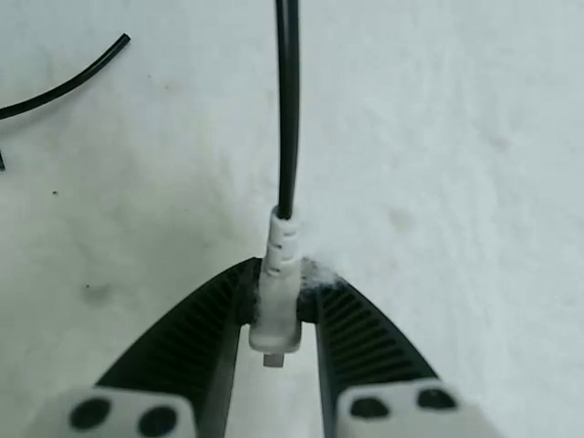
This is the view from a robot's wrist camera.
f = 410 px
(1) Estimate depth: the surface at 336,117. Roughly is fine. Write numbers in words.
Solution: one hundred seventy-one millimetres
(2) What is the distance between the camera and the white two-prong plug @ 274,309? Roughly is fine. Write numbers in words.
Solution: one hundred twenty-three millimetres
(3) Camera distance of the surface at 566,84? Roughly is fine. Write numbers in words.
Solution: one hundred sixty-nine millimetres
(4) How far away from the viewer does the surface at 527,119 sit? Roughly is fine. Write numbers in words.
Solution: one hundred sixty-nine millimetres
(5) Is it the case that the surface at 83,401 is closer to the camera than the surface at 119,292? Write 1 for yes and 0 for no.
Solution: 1
(6) How far does the surface at 99,36 lie from the point of view of this shot? Roughly is fine. Write numbers in words.
Solution: one hundred seventy-six millimetres
